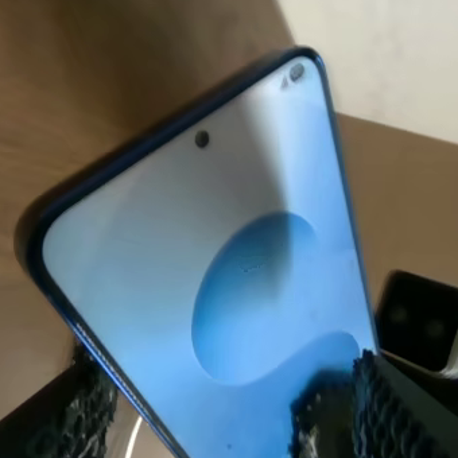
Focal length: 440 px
Lateral offset, tool tip to the phone at 187,251?
From here, 0.4 inches left.
